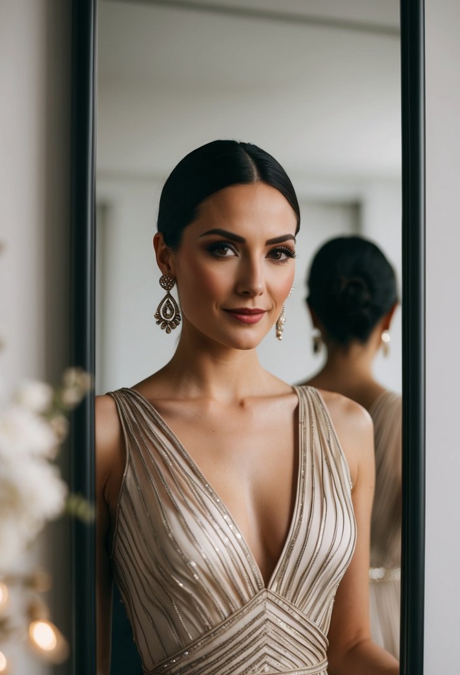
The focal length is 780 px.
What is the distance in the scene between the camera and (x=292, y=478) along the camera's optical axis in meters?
1.16

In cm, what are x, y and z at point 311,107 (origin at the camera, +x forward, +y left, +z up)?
(122, -13, 36)

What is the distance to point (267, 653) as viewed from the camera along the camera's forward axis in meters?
1.09

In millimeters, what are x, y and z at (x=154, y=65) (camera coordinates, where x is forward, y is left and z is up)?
(1118, 108, 389)

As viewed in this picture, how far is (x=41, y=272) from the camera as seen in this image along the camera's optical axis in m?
1.09

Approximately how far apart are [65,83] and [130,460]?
0.54 meters

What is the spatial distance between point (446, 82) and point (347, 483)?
0.71 m

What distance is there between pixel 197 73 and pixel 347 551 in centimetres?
74

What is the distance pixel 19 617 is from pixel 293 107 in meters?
0.83

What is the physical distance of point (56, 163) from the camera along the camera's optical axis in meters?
1.10

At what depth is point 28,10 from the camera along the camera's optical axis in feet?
3.58

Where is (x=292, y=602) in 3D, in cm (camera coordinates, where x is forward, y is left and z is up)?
(111, -9, -38)

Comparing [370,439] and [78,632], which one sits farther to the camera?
[370,439]

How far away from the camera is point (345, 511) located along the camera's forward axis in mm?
1183

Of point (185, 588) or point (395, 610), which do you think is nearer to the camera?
point (185, 588)

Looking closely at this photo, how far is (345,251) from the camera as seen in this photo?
49.4 inches

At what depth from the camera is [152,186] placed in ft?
3.63

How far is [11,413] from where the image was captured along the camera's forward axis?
1.96 feet

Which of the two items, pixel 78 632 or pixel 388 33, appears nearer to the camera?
pixel 78 632

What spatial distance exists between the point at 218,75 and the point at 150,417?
51cm

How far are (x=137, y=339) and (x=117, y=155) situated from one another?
0.26 metres
